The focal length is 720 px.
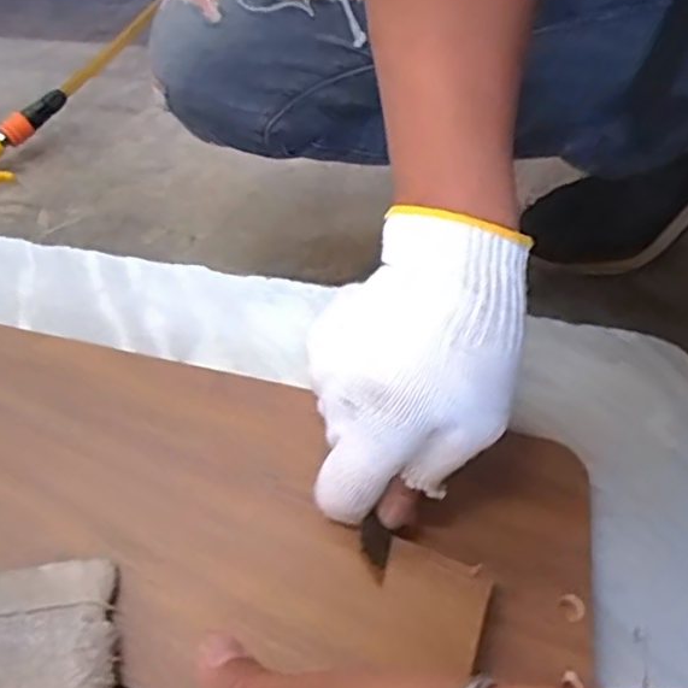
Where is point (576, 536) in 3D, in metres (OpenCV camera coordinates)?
(0.104, 0.086, 0.356)

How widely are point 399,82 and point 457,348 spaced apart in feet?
0.42

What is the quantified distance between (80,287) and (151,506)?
17.6 centimetres

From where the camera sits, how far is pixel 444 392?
30.2cm

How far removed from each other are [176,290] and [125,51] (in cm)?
41.3

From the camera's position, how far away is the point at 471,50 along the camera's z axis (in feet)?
1.04

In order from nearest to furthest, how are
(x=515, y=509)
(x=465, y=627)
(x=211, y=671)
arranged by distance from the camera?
(x=211, y=671), (x=465, y=627), (x=515, y=509)

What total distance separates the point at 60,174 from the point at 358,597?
54.2 centimetres

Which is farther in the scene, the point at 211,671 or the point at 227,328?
the point at 227,328

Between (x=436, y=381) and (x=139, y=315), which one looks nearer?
(x=436, y=381)

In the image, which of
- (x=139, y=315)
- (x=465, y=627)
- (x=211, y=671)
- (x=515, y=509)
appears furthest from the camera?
(x=139, y=315)

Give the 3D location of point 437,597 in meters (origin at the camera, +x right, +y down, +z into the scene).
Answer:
(0.037, 0.103, 0.317)

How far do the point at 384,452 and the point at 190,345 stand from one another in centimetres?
16.6

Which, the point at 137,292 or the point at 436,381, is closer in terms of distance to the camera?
the point at 436,381

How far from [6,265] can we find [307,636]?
30.9 centimetres

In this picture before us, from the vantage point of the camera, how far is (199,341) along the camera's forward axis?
0.43 meters

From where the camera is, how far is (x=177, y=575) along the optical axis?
31.2 cm

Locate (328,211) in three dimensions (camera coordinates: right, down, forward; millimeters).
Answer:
(-15, -119, 641)

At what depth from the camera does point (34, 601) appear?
295mm

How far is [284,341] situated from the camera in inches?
16.91

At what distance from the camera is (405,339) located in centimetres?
31.2

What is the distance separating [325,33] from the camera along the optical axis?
16.82 inches

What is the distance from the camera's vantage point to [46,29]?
84.0 centimetres
